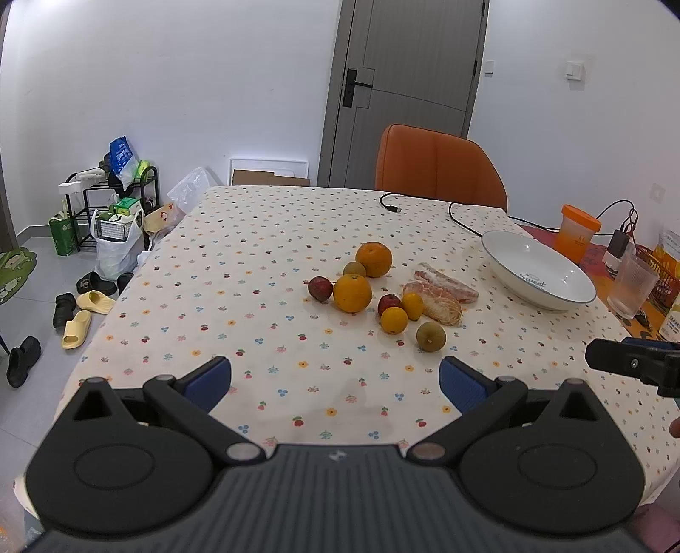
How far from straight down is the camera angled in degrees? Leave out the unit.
58
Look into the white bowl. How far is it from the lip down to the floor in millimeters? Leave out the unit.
33
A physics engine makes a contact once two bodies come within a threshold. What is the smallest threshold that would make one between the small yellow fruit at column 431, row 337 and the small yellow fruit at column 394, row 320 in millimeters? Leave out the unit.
14
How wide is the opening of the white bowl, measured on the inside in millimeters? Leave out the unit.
191
